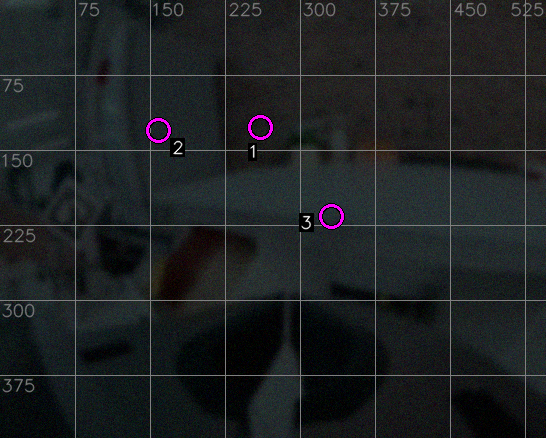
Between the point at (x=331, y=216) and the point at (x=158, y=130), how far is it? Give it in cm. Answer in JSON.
{"value_cm": 84.3}

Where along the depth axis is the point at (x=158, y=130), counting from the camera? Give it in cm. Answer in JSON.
{"value_cm": 64.4}

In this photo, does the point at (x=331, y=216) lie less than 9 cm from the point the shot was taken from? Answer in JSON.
{"value": false}

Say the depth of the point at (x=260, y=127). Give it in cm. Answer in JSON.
{"value_cm": 85.4}

